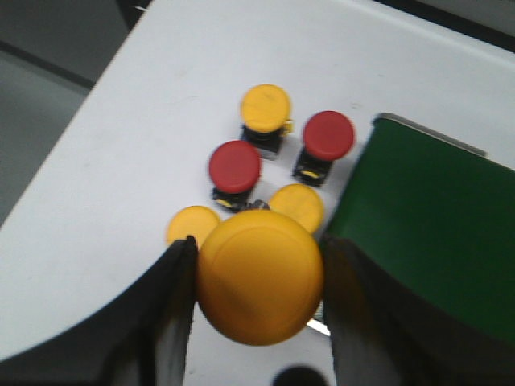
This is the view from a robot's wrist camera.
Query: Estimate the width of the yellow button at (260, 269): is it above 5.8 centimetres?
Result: no
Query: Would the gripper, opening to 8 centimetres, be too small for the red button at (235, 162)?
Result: no
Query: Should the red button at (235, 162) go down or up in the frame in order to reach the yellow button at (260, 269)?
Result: down
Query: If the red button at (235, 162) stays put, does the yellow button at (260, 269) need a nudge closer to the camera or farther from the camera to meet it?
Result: farther
